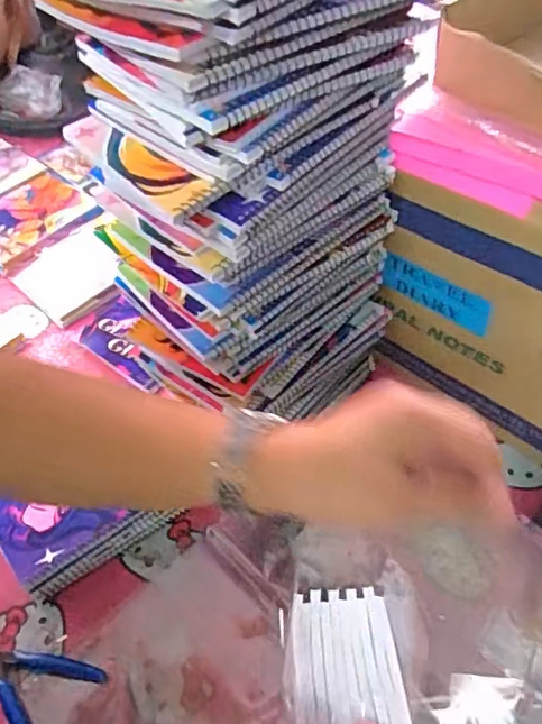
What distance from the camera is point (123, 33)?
1.245ft

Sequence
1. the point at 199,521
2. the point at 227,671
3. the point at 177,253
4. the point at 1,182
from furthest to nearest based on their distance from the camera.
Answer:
1. the point at 1,182
2. the point at 199,521
3. the point at 227,671
4. the point at 177,253

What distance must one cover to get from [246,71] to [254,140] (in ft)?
0.140

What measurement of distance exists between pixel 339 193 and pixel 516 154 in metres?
0.153

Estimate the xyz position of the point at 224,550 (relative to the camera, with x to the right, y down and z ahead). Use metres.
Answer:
(-0.049, 0.198, 0.655)

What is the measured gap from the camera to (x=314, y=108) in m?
0.439

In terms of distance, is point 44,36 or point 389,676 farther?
point 44,36

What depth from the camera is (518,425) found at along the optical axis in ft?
2.252

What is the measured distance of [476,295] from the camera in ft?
2.007

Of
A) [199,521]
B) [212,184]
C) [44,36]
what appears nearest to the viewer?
[212,184]

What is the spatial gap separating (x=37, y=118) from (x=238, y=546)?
0.944 metres

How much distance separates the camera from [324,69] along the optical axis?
1.379 feet

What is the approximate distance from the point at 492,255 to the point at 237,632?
0.429 metres

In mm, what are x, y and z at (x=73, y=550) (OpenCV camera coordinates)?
(-189, 180, 592)

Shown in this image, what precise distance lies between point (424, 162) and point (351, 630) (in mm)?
395

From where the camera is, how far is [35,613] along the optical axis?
0.611 meters

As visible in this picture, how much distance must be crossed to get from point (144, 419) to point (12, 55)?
1.169 meters

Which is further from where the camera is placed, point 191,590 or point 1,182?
point 1,182

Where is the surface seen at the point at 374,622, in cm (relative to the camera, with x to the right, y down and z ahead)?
(6.7, 17.0, 40.9)

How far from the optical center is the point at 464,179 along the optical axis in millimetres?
547

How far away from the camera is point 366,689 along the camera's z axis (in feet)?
1.261

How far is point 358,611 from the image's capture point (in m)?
0.414
